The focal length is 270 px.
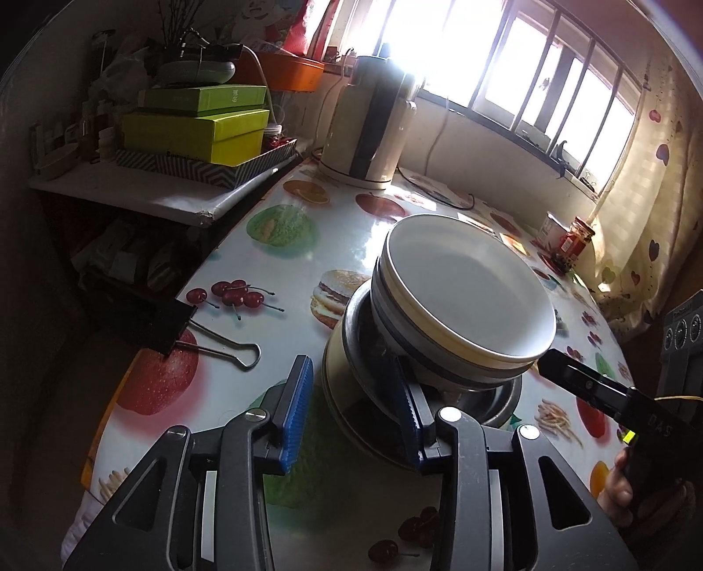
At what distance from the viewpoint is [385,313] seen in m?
0.122

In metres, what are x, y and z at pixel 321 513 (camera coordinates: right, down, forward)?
(-0.017, 0.129, 0.120)

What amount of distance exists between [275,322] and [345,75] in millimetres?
655

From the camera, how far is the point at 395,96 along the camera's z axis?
29.0 cm

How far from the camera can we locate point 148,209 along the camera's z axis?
28.5 centimetres

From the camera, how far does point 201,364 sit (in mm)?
167

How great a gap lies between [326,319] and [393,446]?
12.2 cm

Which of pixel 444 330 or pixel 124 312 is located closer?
pixel 444 330

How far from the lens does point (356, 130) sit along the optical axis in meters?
0.378

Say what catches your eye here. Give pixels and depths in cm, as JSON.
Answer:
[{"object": "red jar", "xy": [576, 237], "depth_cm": 44.6}, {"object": "metal dish", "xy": [356, 334], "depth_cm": 14.6}, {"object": "black binder clip", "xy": [176, 325], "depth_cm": 17.9}, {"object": "electric kettle", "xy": [374, 128], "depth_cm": 32.3}, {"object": "table", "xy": [273, 343], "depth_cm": 19.7}]

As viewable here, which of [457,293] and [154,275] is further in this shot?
[154,275]

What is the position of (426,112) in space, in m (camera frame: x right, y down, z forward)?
(0.198, -0.472, 0.561)

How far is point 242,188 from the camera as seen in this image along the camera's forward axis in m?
0.358

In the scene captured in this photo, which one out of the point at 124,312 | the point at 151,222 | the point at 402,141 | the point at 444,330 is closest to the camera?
the point at 444,330

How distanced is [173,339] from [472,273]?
8.64 inches

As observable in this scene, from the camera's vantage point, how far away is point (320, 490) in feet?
0.432

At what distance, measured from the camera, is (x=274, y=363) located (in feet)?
0.611

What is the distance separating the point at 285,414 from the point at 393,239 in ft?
0.339
